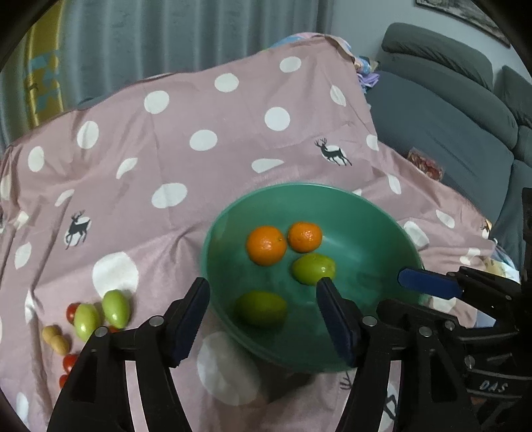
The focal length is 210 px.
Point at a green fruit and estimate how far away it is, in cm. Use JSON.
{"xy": [261, 308], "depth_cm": 17.3}
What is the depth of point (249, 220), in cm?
23.2
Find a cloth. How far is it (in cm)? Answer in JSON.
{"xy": [166, 140], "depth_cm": 43.1}
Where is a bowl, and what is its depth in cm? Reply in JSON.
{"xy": [376, 213], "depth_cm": 21.4}
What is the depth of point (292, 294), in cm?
21.7
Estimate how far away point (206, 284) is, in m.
0.112
